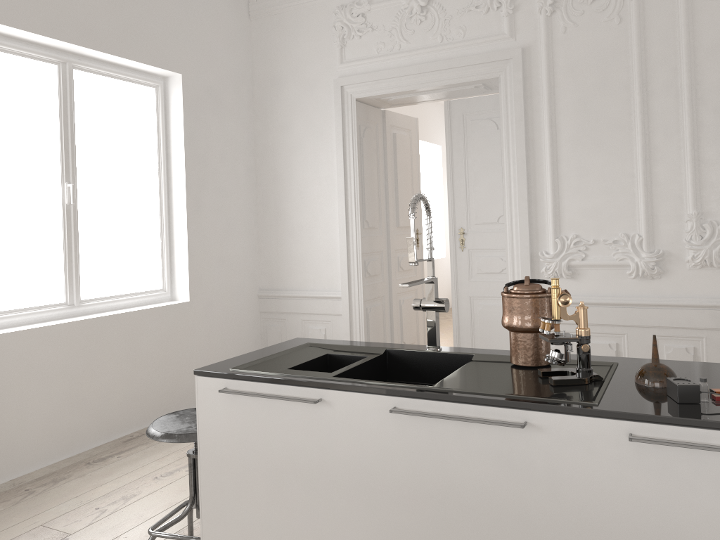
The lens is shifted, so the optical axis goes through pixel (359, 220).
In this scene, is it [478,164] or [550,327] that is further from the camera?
[478,164]

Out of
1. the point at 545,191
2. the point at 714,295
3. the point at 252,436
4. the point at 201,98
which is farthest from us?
the point at 201,98

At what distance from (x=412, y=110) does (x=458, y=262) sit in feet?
13.3

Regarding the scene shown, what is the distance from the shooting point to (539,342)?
1.97 metres

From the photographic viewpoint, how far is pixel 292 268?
5.44 metres

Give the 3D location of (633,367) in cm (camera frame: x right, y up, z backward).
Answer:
(84, -45, -191)

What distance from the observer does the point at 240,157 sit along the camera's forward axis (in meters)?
5.44

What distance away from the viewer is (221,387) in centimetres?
205

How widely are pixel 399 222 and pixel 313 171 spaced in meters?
0.98

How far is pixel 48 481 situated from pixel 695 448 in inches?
132

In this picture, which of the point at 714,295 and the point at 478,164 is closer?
the point at 714,295

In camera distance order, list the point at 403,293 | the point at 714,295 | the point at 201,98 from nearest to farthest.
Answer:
the point at 714,295 < the point at 201,98 < the point at 403,293

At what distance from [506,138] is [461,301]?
1.52 meters

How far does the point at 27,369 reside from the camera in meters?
3.64

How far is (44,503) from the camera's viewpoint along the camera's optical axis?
3167 millimetres

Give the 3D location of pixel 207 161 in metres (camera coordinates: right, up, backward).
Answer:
(-1.25, 0.48, -5.06)

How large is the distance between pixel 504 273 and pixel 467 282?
12.9 inches

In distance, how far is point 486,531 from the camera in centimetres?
163

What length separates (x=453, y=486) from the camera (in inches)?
65.9

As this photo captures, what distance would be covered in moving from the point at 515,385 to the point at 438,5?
12.1 feet

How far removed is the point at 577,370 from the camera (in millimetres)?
1793

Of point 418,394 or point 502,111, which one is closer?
point 418,394

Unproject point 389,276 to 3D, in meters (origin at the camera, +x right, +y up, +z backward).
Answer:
(0.27, -0.51, -5.65)
